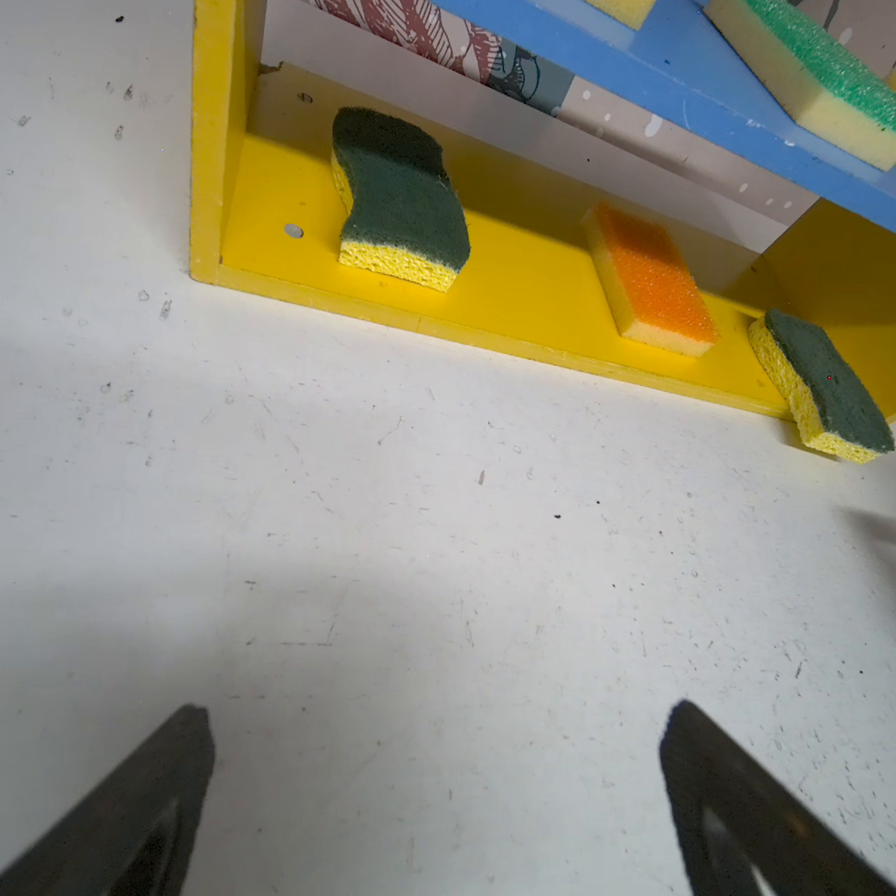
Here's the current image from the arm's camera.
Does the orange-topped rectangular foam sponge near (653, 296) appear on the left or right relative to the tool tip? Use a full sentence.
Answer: To grasp the orange-topped rectangular foam sponge near (653, 296), the jaws have to slide right.
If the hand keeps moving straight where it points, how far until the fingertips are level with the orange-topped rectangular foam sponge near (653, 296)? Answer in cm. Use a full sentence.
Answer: Depth-wise, along the approach, the orange-topped rectangular foam sponge near (653, 296) lies in front of the fingers by 27.6 cm.
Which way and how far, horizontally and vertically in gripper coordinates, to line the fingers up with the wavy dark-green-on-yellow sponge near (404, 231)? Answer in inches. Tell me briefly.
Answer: You'd move 0.5 in left and 2.4 in up.
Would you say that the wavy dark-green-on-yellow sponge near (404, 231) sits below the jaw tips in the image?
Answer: No.
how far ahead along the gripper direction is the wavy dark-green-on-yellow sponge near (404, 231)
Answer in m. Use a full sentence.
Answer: Along the tool axis, the wavy dark-green-on-yellow sponge near (404, 231) sits beyond the tool tip by 0.213 m.
